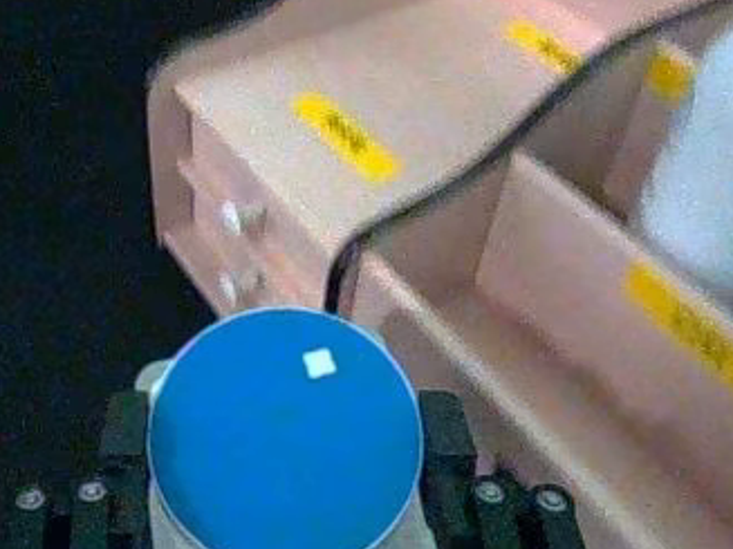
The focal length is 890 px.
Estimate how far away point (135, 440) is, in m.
0.15
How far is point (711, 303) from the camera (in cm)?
22.6
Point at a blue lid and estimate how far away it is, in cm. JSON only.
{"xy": [285, 431], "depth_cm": 14.9}
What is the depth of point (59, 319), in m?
0.35
